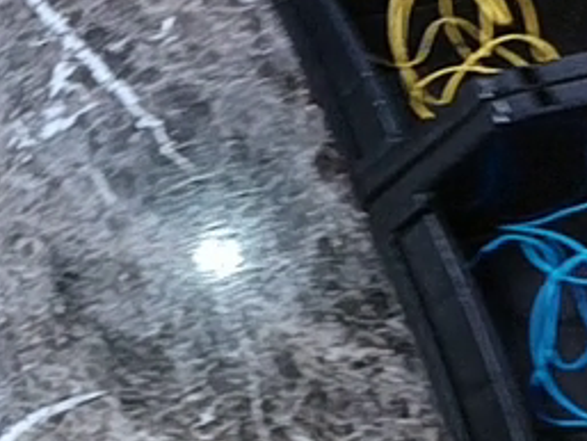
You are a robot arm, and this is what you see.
point (457, 65) z-depth:
34 cm.
point (250, 161) depth (from camera):
32 cm.
measured depth of point (87, 55):
35 cm.
straight-line distance point (357, 337) to point (87, 55):
18 cm.
point (362, 85) z-depth:
29 cm.
range to point (528, 186):
27 cm.
estimated depth of point (352, 423):
27 cm.
